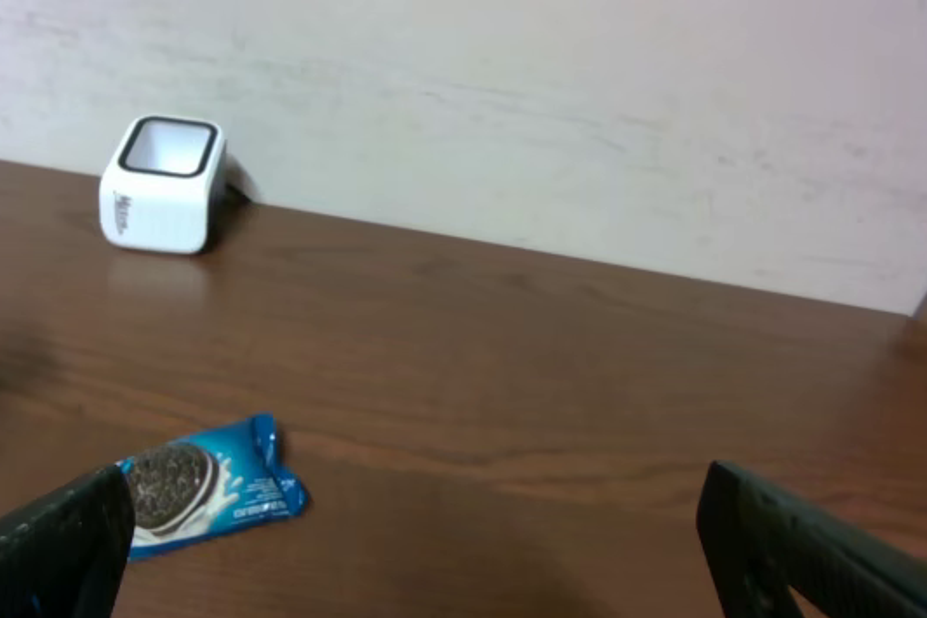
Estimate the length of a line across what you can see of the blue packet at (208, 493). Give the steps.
Actual span ≈ 4.6 cm
Edge pixels: (192, 435), (219, 532)
Span in the image = √((219 - 192)² + (532 - 435)²) = 101 px
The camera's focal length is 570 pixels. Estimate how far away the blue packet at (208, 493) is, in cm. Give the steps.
Depth = focal length × actual span / span in the image = 570 × 4.6 / 101 = 26.0 cm
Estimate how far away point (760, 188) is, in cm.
56.9
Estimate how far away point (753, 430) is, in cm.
40.1
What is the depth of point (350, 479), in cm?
30.8
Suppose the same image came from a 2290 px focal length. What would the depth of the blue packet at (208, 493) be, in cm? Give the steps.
Depth = focal length × actual span / span in the image = 2290 × 4.6 / 101 = 104.3 cm
